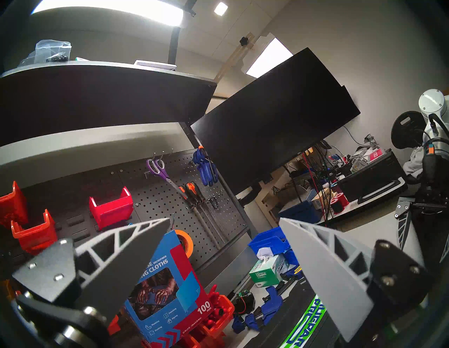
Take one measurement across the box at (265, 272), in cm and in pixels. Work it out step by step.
True size ≈ 16.5 cm
Opposite edges: (250, 277), (288, 266)
Size in pixels = √((288 − 250)² + (277 − 266)²) = 40 px
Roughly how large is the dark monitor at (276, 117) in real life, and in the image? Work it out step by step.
True size ≈ 60.1 cm
Opposite edges: (212, 159), (335, 79)
Size in pixels = √((335 − 212)² + (159 − 79)²) = 147 px
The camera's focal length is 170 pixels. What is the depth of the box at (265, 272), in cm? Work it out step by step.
Depth = focal length × true size ÷ size in pixels = 170 × 16.5 ÷ 40 = 70.1 cm
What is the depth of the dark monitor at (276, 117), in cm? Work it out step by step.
Depth = focal length × true size ÷ size in pixels = 170 × 60.1 ÷ 147 = 69.5 cm
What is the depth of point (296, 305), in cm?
31.0
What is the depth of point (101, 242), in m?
0.068
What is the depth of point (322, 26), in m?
1.819
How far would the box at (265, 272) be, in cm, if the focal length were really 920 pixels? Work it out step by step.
Depth = focal length × true size ÷ size in pixels = 920 × 16.5 ÷ 40 = 379.5 cm
